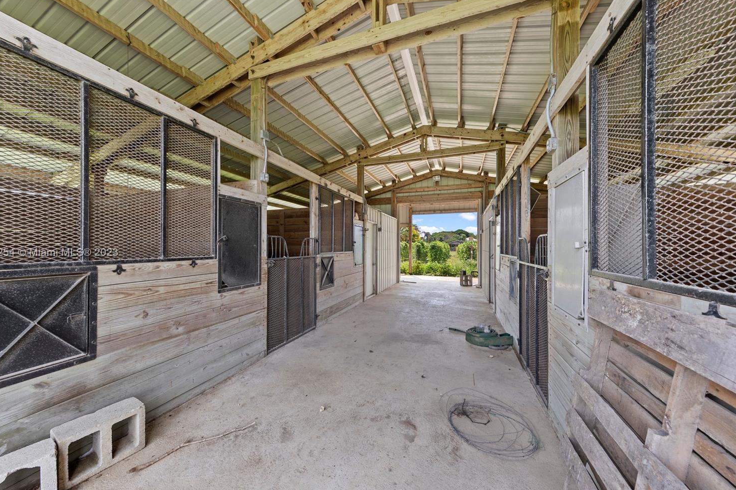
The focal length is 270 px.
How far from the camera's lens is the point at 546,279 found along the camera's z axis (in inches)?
96.4

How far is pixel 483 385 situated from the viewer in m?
2.70

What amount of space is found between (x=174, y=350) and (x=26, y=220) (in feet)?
4.39

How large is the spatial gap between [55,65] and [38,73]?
10cm

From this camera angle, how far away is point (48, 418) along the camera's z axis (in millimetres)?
1478

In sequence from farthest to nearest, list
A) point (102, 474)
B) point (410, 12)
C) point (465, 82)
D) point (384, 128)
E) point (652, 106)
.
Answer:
point (384, 128)
point (465, 82)
point (410, 12)
point (102, 474)
point (652, 106)

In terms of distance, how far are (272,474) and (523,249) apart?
336 centimetres

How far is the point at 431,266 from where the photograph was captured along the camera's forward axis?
1376cm

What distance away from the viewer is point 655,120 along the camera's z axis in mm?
1131

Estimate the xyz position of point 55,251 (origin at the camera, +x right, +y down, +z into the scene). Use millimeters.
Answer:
(-1934, 47, 1575)

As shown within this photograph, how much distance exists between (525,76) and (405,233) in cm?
1325

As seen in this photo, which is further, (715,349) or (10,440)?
(10,440)

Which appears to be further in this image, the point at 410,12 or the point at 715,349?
the point at 410,12

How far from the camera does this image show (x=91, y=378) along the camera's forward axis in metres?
1.67

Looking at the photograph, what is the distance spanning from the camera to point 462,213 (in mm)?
11727

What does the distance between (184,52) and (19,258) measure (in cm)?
273

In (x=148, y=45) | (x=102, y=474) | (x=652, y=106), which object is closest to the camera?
(x=652, y=106)

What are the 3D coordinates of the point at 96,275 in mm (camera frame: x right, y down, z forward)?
(-1846, 215, 1729)

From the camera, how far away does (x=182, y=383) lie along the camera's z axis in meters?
2.28

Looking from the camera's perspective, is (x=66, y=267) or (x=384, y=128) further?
(x=384, y=128)

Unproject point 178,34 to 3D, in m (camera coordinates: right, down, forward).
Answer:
(-1.99, -2.19, 2.78)

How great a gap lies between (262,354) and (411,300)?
15.1 ft

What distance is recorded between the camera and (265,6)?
284 centimetres
